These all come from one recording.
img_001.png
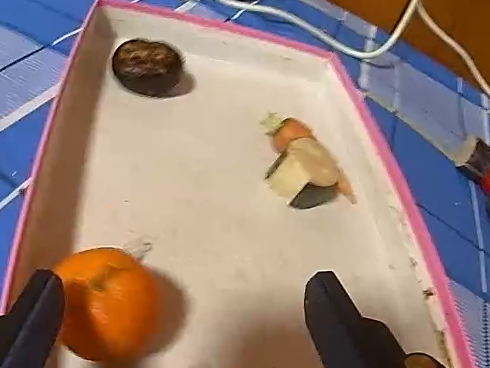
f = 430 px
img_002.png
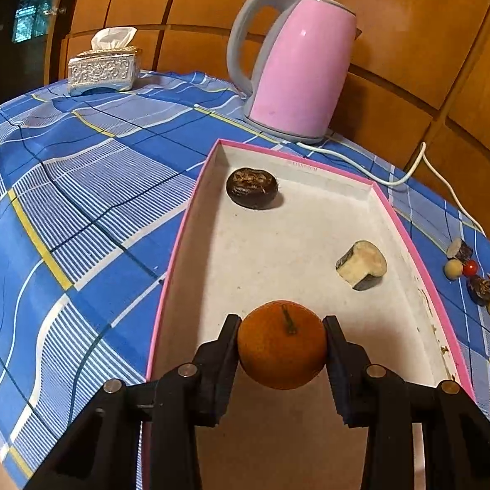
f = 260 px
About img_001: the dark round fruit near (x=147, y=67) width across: 4.4 centimetres
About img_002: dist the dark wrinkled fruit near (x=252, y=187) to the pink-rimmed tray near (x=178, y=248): 9.2 centimetres
